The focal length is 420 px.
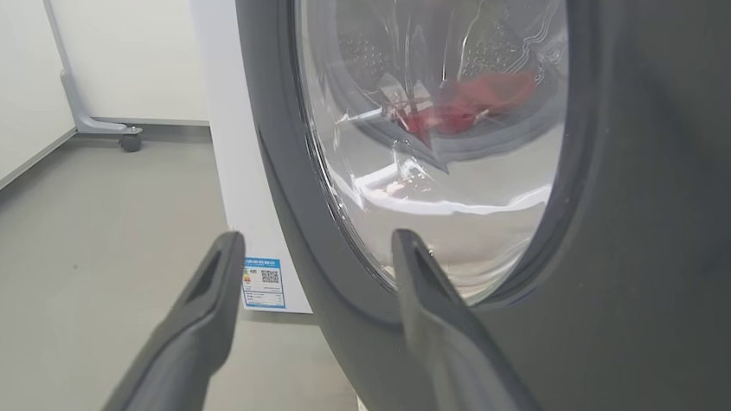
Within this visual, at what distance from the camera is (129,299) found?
591mm

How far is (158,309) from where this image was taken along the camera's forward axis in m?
0.590

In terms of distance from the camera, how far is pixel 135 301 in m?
0.592

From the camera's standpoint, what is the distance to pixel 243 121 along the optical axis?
46.5 cm

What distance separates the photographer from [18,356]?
47.9cm

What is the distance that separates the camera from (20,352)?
48.5 centimetres

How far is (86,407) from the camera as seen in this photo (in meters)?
0.459

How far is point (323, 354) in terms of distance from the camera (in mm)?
597
